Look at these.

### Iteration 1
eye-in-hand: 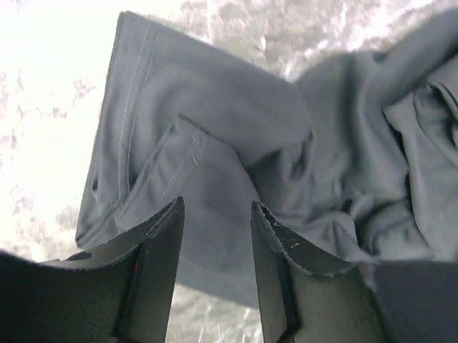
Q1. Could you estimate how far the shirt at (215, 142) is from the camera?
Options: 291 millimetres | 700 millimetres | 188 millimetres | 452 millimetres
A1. 188 millimetres

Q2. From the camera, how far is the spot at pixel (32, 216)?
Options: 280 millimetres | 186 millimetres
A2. 186 millimetres

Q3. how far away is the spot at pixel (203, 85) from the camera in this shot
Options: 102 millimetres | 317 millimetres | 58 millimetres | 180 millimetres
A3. 180 millimetres


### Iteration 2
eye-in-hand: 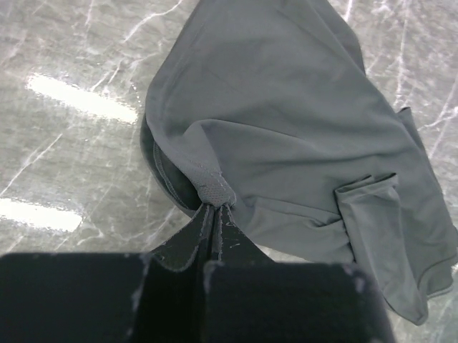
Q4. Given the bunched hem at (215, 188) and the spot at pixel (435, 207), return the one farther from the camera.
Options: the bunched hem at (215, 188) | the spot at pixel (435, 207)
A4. the spot at pixel (435, 207)

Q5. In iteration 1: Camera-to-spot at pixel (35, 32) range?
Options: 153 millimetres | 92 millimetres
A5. 153 millimetres


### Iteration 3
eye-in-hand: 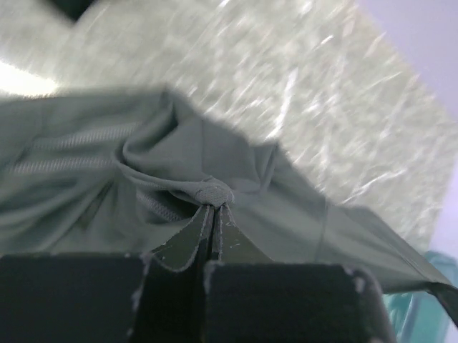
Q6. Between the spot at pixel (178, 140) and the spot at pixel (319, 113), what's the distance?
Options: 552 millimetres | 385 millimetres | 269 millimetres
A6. 269 millimetres


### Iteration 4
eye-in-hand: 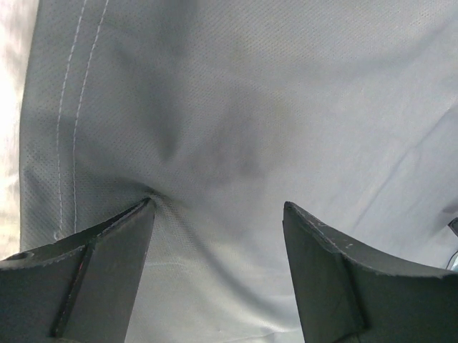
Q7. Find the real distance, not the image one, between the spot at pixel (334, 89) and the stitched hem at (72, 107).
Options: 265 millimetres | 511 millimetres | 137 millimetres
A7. 137 millimetres

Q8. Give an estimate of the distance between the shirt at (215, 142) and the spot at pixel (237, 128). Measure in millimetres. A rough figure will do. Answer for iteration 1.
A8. 18 millimetres.


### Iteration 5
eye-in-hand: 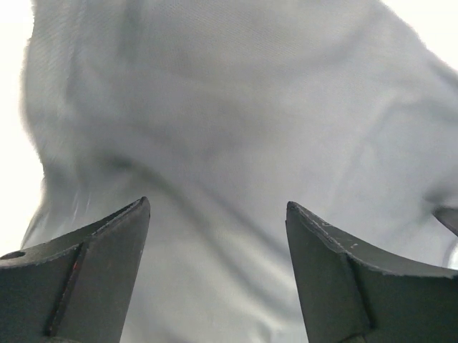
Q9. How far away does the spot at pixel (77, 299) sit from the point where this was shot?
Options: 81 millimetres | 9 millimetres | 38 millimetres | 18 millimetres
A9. 81 millimetres


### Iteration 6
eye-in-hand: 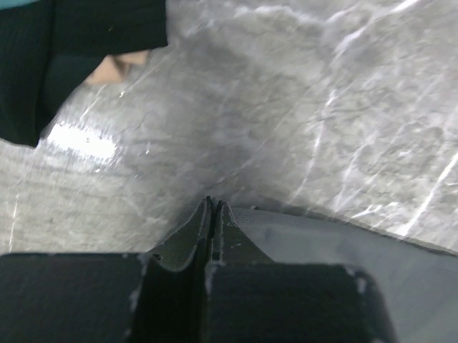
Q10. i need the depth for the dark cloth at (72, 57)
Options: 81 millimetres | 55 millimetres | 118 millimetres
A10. 118 millimetres

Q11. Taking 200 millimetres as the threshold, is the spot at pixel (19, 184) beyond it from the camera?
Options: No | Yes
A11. No

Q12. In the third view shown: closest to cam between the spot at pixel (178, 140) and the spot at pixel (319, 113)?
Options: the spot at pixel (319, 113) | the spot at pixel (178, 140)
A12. the spot at pixel (178, 140)

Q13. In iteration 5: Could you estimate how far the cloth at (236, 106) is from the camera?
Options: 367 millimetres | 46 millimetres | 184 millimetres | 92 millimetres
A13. 184 millimetres

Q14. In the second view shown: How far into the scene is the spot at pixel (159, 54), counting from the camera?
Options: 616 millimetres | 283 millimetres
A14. 283 millimetres

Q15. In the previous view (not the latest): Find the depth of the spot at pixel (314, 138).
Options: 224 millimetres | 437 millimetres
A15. 224 millimetres

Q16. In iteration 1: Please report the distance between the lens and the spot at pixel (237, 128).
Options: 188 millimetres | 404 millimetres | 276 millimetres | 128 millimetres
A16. 188 millimetres

